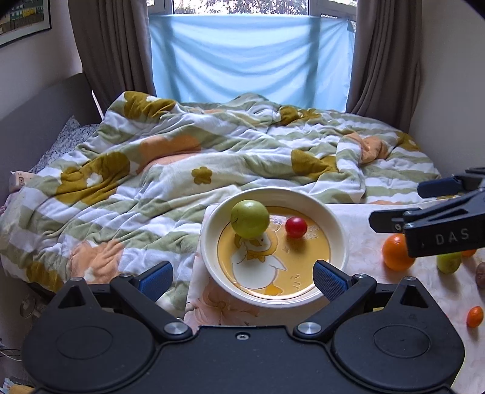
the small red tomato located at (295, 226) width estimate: 0.03 meters.
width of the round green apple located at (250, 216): 0.05 meters.
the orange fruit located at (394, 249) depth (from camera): 0.26 meters.
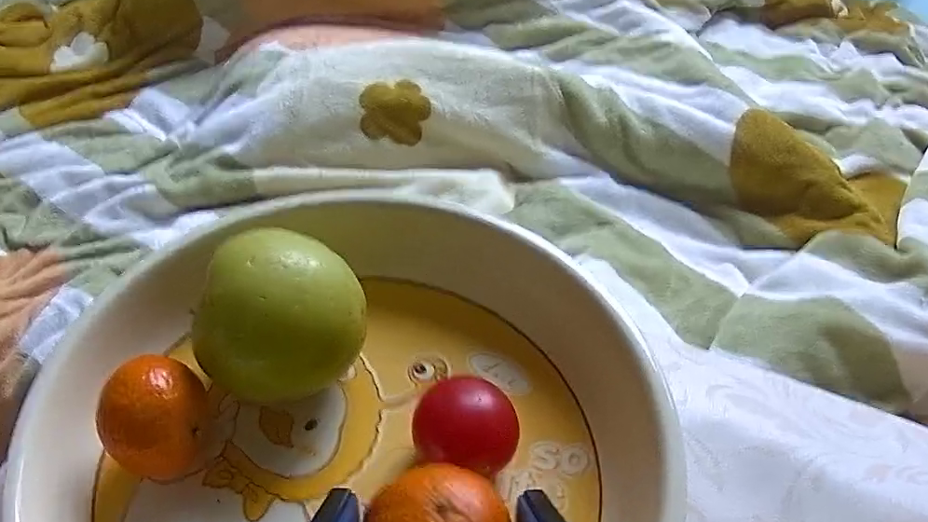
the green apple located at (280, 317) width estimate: 0.05 meters.
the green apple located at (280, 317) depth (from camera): 0.19 meters.
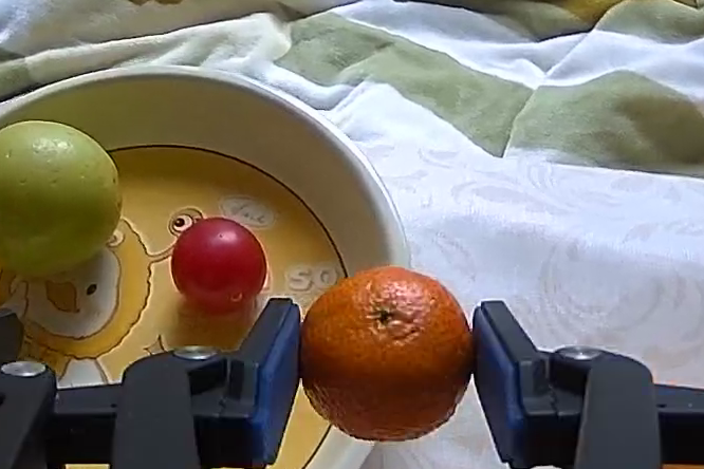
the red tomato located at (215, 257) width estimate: 0.03 meters.
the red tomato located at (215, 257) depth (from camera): 0.24 meters.
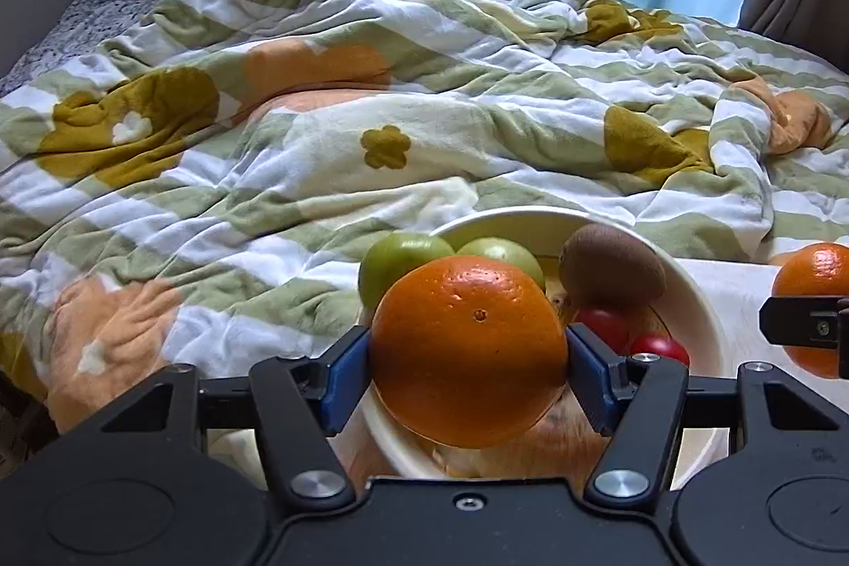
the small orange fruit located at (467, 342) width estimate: 0.05 meters.
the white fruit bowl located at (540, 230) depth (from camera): 0.31 meters.
